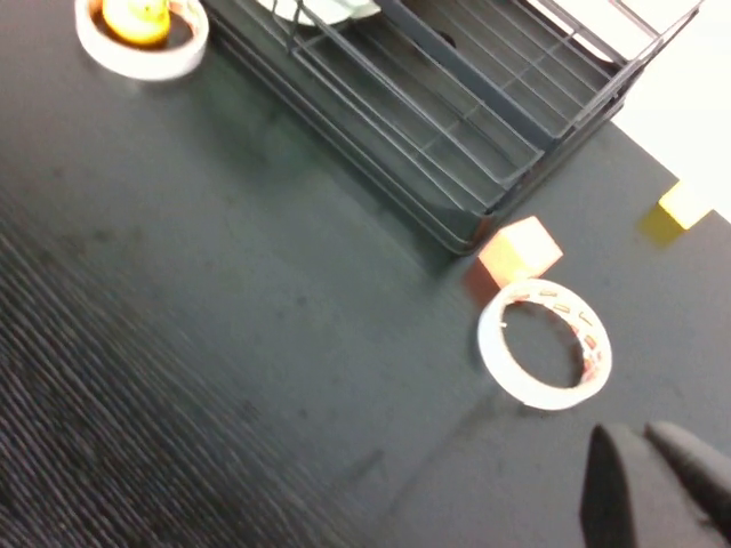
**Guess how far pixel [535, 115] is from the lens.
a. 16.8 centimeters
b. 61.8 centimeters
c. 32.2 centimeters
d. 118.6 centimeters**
b

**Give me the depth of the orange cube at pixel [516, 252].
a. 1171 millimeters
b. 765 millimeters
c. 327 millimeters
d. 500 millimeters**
d

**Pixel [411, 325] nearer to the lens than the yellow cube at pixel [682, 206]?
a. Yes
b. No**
a

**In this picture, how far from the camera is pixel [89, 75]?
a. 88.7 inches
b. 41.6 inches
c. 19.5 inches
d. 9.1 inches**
c

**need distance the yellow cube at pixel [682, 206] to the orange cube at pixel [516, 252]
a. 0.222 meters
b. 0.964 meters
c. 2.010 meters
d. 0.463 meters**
a

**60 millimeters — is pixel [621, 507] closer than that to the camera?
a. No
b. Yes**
a

